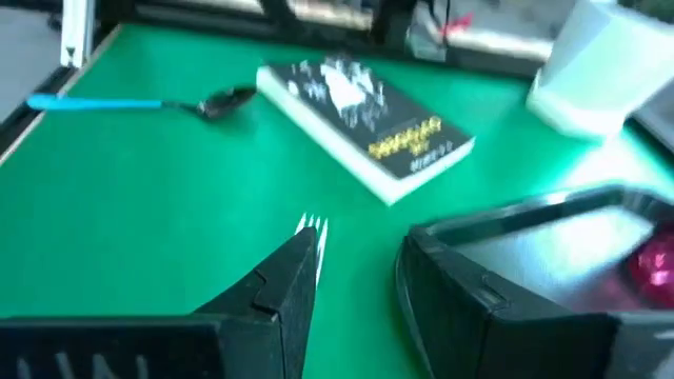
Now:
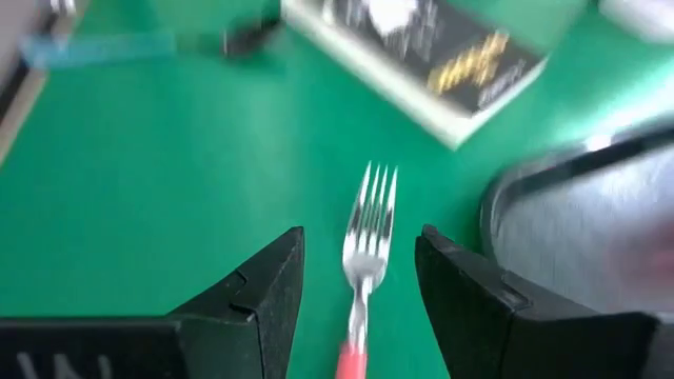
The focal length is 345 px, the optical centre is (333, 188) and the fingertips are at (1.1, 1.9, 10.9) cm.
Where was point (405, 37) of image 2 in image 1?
[357, 113]
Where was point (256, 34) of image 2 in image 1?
[230, 99]
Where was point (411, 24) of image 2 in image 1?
[364, 102]
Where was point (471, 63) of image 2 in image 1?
[409, 138]
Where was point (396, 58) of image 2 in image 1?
[347, 128]
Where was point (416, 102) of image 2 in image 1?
[360, 165]
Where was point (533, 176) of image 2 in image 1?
[465, 228]
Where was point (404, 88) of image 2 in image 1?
[350, 153]
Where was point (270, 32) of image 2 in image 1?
[243, 97]
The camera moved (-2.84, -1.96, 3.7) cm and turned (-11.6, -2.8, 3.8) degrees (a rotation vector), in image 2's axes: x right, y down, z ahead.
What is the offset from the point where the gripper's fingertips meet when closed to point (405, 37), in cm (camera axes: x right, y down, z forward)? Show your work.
Match in image 1: (357, 113)
Lens distortion: small
Corrected for the turn = (357, 113) rotated by (11.6, 2.8, -3.8) degrees = (368, 33)
Shift in x = 368 - 405 = -37 px
Pixels from centre = 368 - 333 = 35 px
Depth = (focal length * move right - pixels from centre * move ahead) / shift = (345 * (-2.84) - 35 * 3.7) / (-37) = (-979.8 - 129.5) / (-37) = -1109.3 / (-37) = 30.0 cm
Right of the camera = (x - centre x) * depth / focal length = (405 - 333) * 30.0 / 345 = 6.3 cm
Down from the camera = (y - centre y) * depth / focal length = (37 - 188) * 30.0 / 345 = -13.1 cm
From the fingertips = (right, down, depth) - fingertips = (6.3, -13.1, 30.0) - (1.1, 1.9, 10.9) = (5.2, -15.0, 19.1) cm
If I closed now, would that point be between the fingertips? no
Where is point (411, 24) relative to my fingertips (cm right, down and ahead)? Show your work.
Match in image 1: (364, 102)
Lens distortion: small
Corrected for the turn = (364, 102) rotated by (11.6, 2.8, -3.8) degrees = (375, 19)
Shift in x = 375 - 411 = -36 px
Pixels from centre = 375 - 333 = 42 px
Depth = (focal length * move right - pixels from centre * move ahead) / shift = (345 * (-2.84) - 42 * 3.7) / (-36) = (-979.8 - 155.4) / (-36) = -1135.2 / (-36) = 31.5 cm
Right of the camera = (x - centre x) * depth / focal length = (411 - 333) * 31.5 / 345 = 7.1 cm
Down from the camera = (y - centre y) * depth / focal length = (24 - 188) * 31.5 / 345 = -15.0 cm
From the fingertips = (right, down, depth) - fingertips = (7.1, -15.0, 31.5) - (1.1, 1.9, 10.9) = (6.0, -16.9, 20.6) cm
If I closed now, would that point be between the fingertips? no
